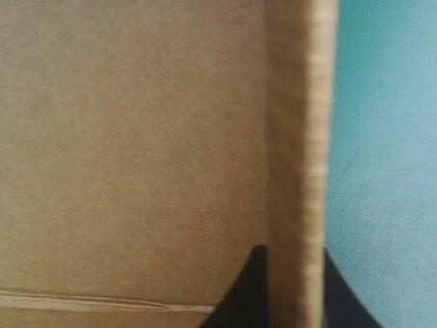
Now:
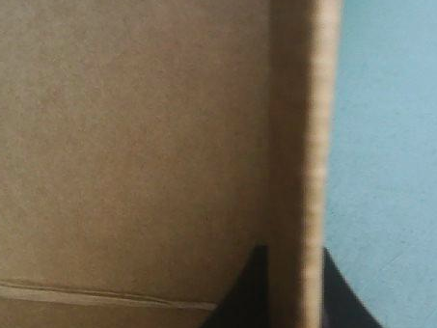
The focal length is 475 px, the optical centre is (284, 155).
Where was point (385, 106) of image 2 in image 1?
[401, 107]
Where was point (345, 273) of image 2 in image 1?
[381, 231]
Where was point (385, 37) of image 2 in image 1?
[397, 58]
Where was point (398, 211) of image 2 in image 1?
[419, 183]
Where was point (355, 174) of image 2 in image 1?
[383, 158]
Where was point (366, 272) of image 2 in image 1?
[397, 229]
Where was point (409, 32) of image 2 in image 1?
[415, 53]
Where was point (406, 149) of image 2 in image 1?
[421, 136]
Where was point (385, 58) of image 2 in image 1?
[398, 73]
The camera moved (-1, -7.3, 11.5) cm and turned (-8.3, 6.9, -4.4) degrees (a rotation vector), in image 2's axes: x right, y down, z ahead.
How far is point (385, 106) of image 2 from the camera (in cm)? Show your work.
In image 1: (401, 107)
Lens distortion: small
Corrected for the turn = (401, 107) rotated by (8.3, -6.9, 4.4) degrees = (350, 45)
Disparity in y = 45 − 106 = -61 px
Pixels from centre = 45 − 155 = -110 px
Depth = (focal length × move down − pixels from centre × move ahead) / disparity = (475 × (-7.3) − (-110) × 11.5) / (-61) = (-3467.5 − (-1265)) / (-61) = -2202.5 / (-61) = 36.1 cm
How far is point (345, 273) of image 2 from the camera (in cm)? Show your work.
In image 1: (381, 231)
Lens distortion: small
Corrected for the turn = (381, 231) rotated by (8.3, -6.9, 4.4) degrees = (318, 166)
Disparity in y = 166 − 273 = -107 px
Pixels from centre = 166 − 155 = 11 px
Depth = (focal length × move down − pixels from centre × move ahead) / disparity = (475 × (-7.3) − 11 × 11.5) / (-107) = (-3467.5 − 126.5) / (-107) = -3594 / (-107) = 33.6 cm
